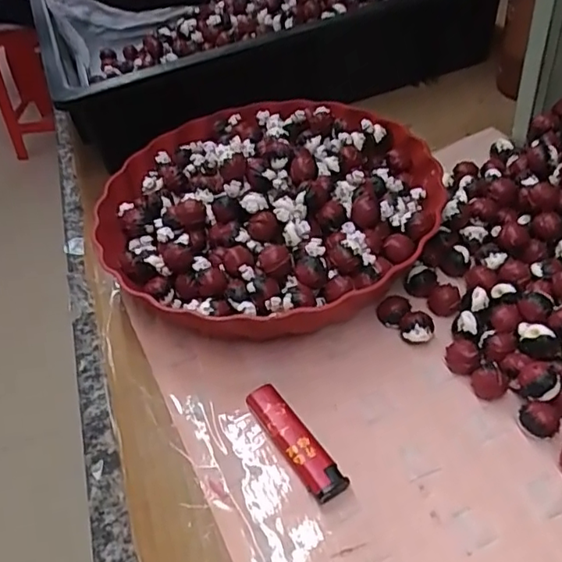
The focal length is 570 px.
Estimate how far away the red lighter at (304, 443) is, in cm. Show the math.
Opposite edges: (252, 391), (336, 495)
Real size: about 7.4 cm
Size in pixels = sqrt((336 - 252)^2 + (495 - 391)^2) = 134 px
Distance from the camera = focal length * real size / size in pixels = 570 * 7.4 / 134 = 31.5 cm
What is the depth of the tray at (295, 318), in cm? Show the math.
Opposite edges: (95, 247), (446, 192)
Real size: about 25.9 cm
Size in pixels = sqrt((446 - 95)^2 + (247 - 192)^2) = 355 px
Distance from the camera = focal length * real size / size in pixels = 570 * 25.9 / 355 = 41.6 cm
